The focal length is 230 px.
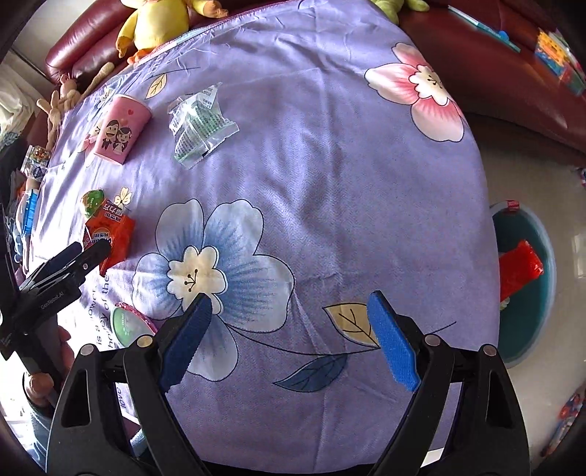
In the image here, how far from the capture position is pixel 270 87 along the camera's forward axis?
0.731 ft

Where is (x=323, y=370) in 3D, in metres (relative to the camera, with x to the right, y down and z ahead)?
(0.026, 0.102, 0.149)

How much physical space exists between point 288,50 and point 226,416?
0.43 metres

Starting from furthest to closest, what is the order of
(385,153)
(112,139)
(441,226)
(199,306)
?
(112,139) > (385,153) > (441,226) > (199,306)

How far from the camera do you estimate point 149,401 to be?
0.04 metres

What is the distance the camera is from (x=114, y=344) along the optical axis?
185 mm

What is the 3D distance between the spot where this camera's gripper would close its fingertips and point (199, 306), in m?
0.05

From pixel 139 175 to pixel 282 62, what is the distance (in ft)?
0.77

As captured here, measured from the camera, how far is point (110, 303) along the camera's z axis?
0.20 m

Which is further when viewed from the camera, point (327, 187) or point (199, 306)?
point (327, 187)

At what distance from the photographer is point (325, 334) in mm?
155

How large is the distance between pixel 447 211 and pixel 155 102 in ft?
1.35

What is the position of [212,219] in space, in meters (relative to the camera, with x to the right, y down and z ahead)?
(-0.070, -0.015, 0.196)

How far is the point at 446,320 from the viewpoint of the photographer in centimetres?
13.6

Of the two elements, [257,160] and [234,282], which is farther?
[257,160]

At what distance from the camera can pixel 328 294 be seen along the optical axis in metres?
0.16

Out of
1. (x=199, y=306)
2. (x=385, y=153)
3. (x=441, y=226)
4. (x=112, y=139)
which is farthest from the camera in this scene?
(x=112, y=139)

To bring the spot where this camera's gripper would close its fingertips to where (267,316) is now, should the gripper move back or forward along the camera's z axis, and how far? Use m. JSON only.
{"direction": "forward", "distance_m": 0.038}

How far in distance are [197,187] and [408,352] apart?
0.22 meters

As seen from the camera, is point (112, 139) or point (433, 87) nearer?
point (433, 87)

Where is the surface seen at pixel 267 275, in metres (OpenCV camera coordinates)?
(-0.018, 0.031, 0.174)

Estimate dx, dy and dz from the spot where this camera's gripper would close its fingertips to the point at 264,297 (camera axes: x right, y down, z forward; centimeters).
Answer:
(-2.0, 1.2, 4.1)

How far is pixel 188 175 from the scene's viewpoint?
21.4cm

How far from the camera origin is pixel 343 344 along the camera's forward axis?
5.95 inches

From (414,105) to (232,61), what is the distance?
25.6 cm

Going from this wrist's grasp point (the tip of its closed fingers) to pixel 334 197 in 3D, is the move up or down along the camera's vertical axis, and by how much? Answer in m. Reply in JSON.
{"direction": "up", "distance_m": 0.067}

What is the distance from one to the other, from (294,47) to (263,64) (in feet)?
0.17
